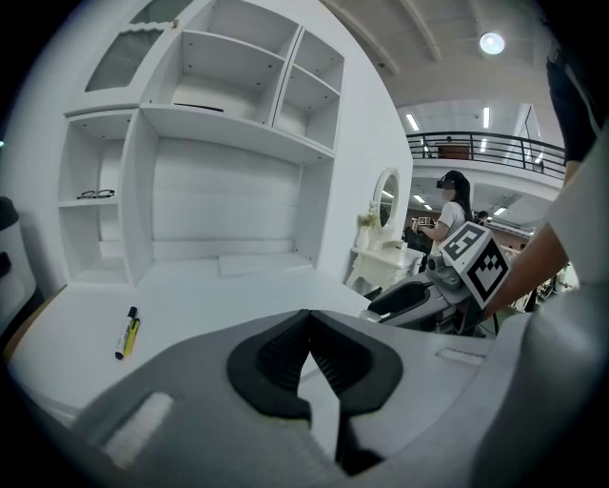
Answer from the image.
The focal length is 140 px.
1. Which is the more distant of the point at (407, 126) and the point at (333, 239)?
the point at (407, 126)
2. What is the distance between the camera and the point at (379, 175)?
1.231 m
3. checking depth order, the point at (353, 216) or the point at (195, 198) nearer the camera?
the point at (195, 198)
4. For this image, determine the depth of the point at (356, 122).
0.886 m
